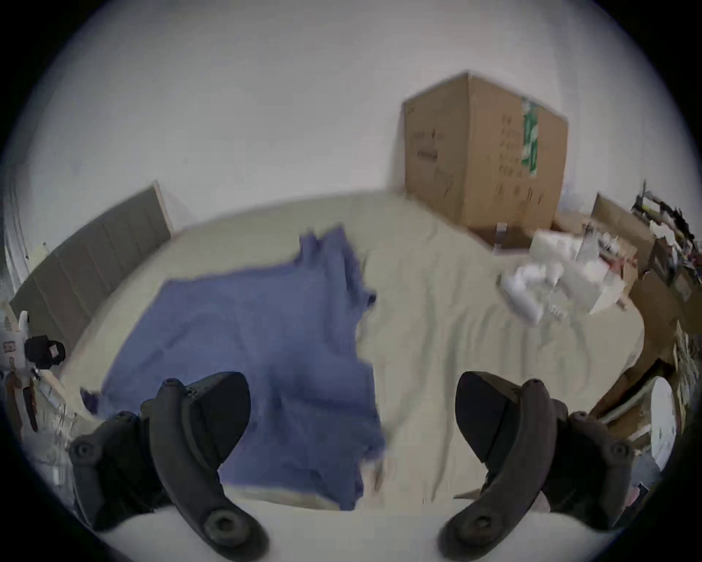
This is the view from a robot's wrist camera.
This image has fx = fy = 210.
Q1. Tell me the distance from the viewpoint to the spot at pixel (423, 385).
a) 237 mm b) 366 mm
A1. a

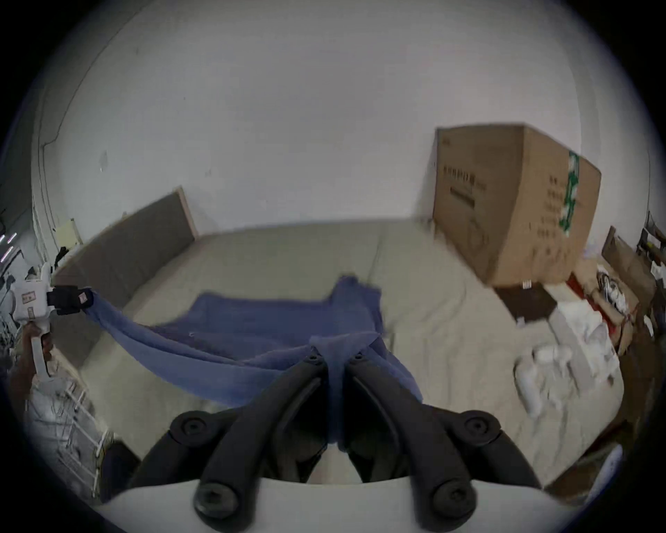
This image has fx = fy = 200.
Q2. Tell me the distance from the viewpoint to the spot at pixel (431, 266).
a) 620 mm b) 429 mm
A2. a

